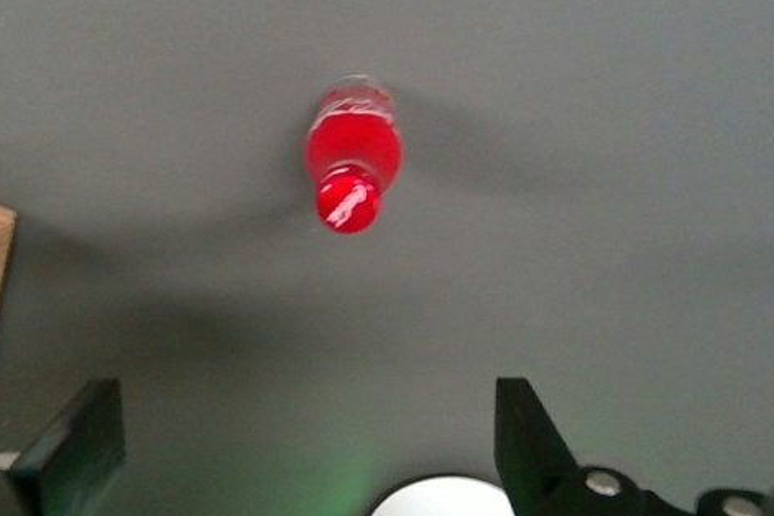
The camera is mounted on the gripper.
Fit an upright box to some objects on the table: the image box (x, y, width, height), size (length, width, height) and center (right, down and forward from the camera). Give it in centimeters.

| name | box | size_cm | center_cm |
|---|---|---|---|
| red bottle | [306, 76, 95, 157] | [4.6, 4.2, 18.5] | [-1.8, -7.0, 34.2] |

